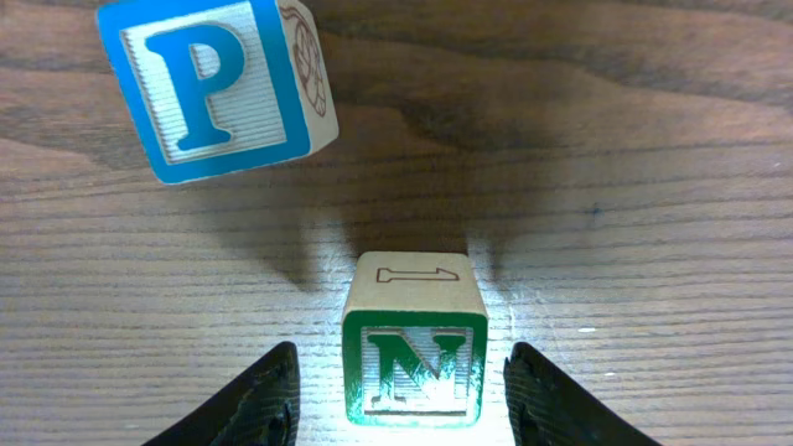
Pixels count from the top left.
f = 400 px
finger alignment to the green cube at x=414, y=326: 0.4 centimeters to the right, then 1.8 centimeters up.
